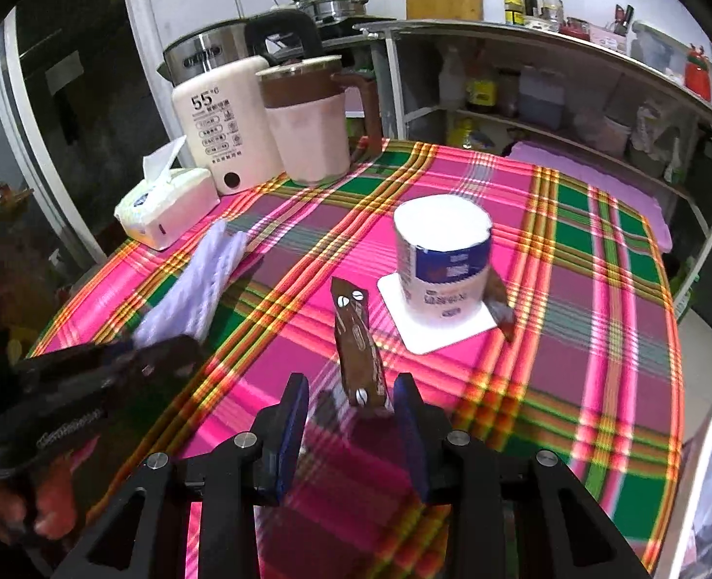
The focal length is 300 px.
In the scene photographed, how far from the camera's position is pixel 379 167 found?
1.046ft

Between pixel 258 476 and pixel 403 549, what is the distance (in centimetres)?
7.8

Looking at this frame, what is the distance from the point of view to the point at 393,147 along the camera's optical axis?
344 mm

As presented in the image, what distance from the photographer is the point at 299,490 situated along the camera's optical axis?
112 mm

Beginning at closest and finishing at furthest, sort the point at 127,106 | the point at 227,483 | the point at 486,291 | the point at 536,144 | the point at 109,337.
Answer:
1. the point at 227,483
2. the point at 486,291
3. the point at 109,337
4. the point at 536,144
5. the point at 127,106

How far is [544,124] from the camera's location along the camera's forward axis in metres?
0.743

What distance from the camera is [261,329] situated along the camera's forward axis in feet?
0.596

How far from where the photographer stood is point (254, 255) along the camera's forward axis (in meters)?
0.237

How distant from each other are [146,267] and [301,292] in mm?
193

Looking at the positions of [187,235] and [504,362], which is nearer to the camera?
[504,362]

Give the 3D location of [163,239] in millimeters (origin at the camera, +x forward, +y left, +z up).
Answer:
(269, 203, 56)

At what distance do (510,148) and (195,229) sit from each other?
3.281ft

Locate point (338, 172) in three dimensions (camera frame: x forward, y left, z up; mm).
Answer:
(308, 18, 127)

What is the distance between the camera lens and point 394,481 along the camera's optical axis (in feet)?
0.365

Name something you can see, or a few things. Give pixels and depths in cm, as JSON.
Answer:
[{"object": "paper cup", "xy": [444, 263], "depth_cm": 12.7}, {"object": "sleeve", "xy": [200, 282], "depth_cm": 17.1}, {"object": "white card", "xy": [444, 331], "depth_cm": 16.0}]

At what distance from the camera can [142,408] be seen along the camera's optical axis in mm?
148

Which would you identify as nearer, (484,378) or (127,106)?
(484,378)

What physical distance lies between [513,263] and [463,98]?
0.992 m
